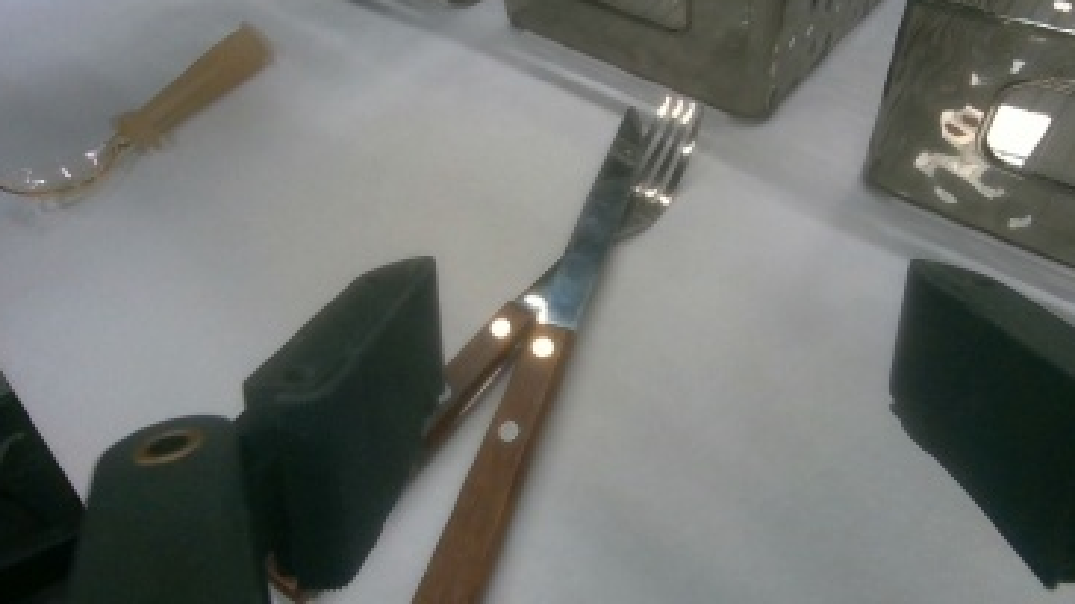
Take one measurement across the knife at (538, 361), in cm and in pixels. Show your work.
Actual span ≈ 1.4 cm
Edges: (520, 354), (564, 371)
Span in the image = sqrt((564 - 520)^2 + (371 - 354)^2) = 47 px
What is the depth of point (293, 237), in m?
0.245
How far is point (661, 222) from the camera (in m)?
0.235
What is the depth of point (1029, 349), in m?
0.073
